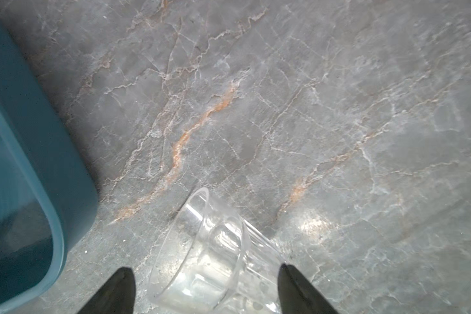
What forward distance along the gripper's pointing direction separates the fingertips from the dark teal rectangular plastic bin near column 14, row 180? 4.8 in
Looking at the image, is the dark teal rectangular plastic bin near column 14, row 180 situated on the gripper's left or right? left
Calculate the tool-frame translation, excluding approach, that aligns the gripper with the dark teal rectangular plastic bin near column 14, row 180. left by 7.5 in, then down by 1.3 in
